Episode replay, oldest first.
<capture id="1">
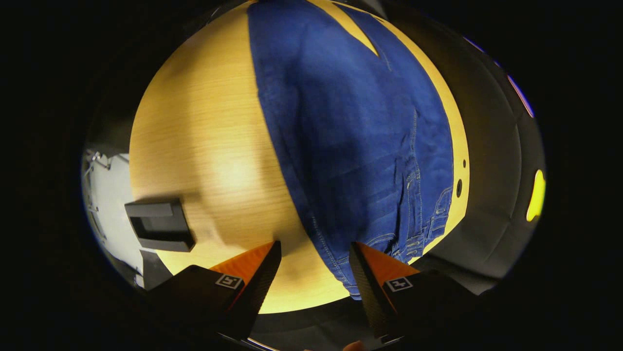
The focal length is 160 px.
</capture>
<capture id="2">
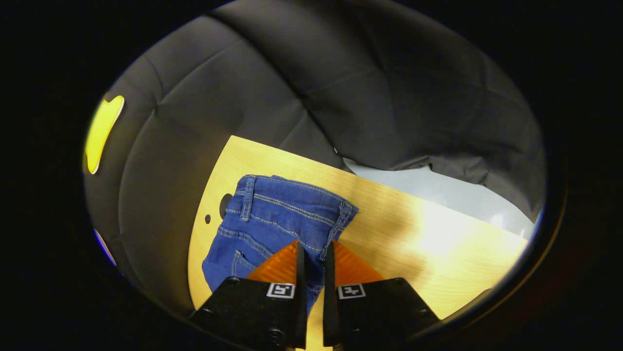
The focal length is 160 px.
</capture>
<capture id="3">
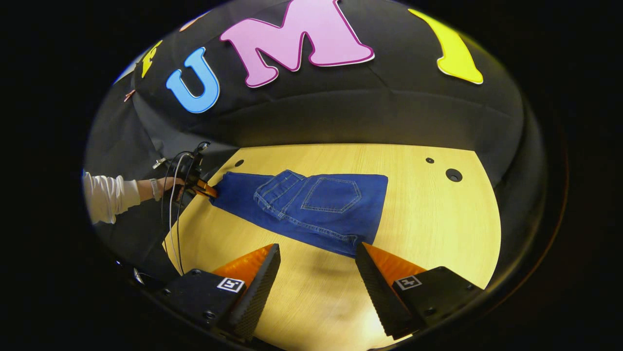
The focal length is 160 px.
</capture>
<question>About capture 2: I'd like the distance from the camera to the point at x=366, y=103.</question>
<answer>39.9 centimetres</answer>
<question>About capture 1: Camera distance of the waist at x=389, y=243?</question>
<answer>16.8 centimetres</answer>
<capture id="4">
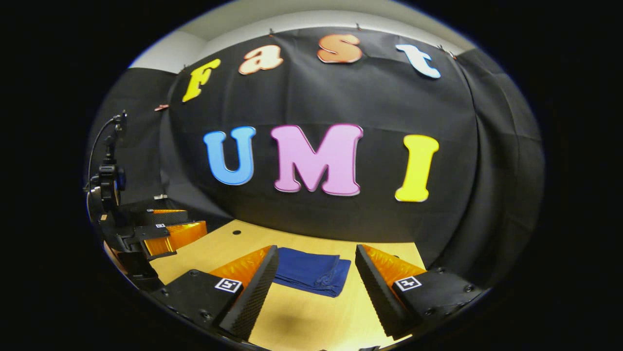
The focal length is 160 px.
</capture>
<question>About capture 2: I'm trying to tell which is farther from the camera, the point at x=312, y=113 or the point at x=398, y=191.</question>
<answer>The point at x=312, y=113</answer>
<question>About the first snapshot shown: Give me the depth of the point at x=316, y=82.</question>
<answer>12.8 centimetres</answer>
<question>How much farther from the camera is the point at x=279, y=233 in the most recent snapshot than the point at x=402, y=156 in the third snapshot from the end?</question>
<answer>23.9 centimetres</answer>
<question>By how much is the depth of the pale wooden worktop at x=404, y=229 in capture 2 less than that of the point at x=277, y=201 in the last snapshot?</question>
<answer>63.6 centimetres</answer>
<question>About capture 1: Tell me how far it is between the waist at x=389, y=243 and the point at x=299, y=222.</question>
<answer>12.6 centimetres</answer>
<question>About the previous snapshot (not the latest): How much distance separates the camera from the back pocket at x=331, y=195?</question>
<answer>36.7 centimetres</answer>
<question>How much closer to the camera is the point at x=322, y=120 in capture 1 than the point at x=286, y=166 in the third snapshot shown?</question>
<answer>44.3 centimetres</answer>
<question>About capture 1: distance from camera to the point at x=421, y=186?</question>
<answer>19.1 centimetres</answer>
